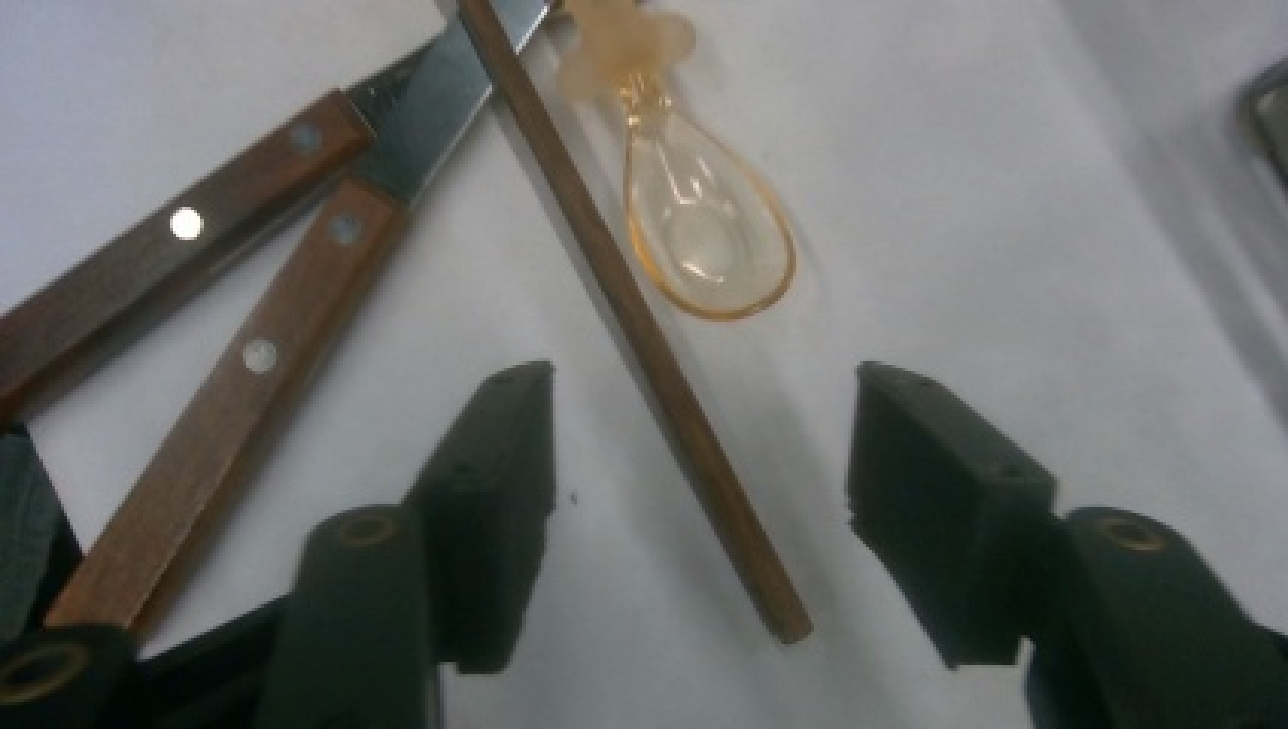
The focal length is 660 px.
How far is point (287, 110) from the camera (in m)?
0.13
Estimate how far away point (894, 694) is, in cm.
12.4
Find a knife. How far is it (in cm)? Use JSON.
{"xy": [123, 584], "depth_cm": 11.5}
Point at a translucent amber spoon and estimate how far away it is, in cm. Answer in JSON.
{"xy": [703, 214], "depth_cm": 13.1}
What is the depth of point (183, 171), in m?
0.13
